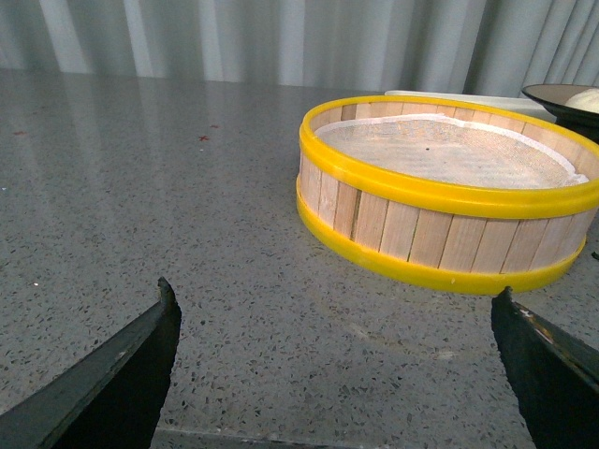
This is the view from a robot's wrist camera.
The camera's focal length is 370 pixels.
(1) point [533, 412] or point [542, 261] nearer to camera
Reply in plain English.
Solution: Point [533, 412] is nearer the lens.
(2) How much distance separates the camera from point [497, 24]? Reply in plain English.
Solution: 26.2 in from the camera.
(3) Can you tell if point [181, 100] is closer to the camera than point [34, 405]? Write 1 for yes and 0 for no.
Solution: 0
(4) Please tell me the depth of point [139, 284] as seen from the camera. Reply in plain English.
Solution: Estimated at 8.6 in.
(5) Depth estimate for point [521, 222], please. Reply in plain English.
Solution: Approximately 7.9 in.
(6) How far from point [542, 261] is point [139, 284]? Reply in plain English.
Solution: Somewhere around 9.4 in.
